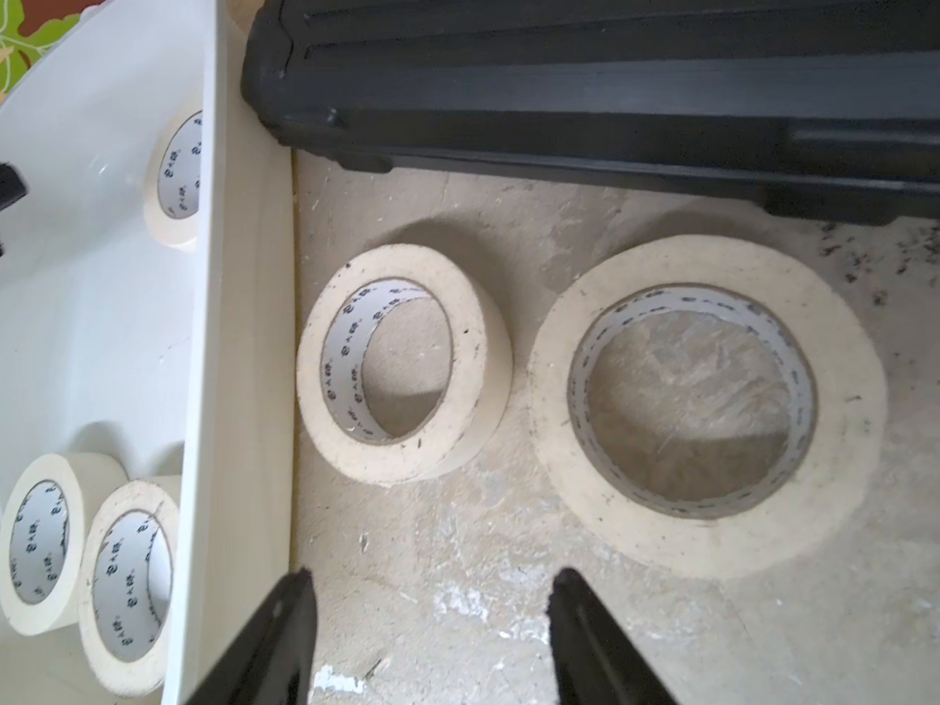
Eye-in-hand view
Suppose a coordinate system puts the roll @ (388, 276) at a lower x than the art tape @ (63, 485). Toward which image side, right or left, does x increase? Left.
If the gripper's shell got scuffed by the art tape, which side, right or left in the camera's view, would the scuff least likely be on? Right.
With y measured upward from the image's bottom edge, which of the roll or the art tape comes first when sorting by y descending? The roll.
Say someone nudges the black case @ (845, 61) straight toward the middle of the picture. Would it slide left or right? Left.
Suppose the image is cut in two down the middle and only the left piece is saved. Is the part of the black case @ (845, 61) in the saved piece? No.
